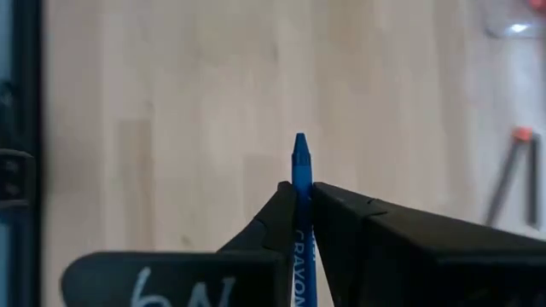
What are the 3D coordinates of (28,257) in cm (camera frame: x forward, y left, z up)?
(24.3, 21.9, -9.5)

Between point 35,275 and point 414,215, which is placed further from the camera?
point 35,275

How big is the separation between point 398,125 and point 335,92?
10.0 cm

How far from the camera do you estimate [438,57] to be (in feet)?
1.293

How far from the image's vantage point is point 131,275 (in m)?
0.033

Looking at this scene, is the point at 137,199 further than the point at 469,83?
No

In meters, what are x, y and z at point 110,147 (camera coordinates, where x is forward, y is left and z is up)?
(0.273, 0.164, 0.004)

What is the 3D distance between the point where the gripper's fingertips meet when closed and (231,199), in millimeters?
202

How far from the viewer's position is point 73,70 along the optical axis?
0.888 feet

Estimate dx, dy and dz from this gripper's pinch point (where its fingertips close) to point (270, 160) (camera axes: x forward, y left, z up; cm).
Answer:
(20.6, 1.5, 0.7)

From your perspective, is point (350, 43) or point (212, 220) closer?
point (212, 220)

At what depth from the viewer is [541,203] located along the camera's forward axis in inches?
16.67

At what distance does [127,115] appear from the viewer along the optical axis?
0.918 ft

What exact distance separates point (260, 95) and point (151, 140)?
12.9cm

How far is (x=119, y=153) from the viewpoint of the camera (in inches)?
10.81

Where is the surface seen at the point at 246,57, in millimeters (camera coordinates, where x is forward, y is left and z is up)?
(318, 31, 108)

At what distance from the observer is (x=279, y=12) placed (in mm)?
334

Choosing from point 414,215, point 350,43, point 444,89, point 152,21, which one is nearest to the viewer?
point 414,215

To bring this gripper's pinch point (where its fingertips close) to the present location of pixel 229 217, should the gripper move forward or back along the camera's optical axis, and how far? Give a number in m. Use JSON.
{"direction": "forward", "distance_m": 0.189}

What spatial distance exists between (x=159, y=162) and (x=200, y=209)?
0.065m

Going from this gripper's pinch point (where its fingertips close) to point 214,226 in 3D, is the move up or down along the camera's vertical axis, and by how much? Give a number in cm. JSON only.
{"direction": "down", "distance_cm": 6.2}

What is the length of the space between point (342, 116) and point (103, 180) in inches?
10.81

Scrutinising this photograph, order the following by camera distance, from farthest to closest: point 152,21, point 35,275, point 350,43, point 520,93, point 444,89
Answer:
point 520,93 → point 444,89 → point 350,43 → point 152,21 → point 35,275

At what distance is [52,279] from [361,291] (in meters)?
0.306

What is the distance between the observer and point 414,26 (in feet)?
1.270

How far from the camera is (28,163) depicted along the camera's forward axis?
0.248m

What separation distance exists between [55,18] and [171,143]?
6.55 inches
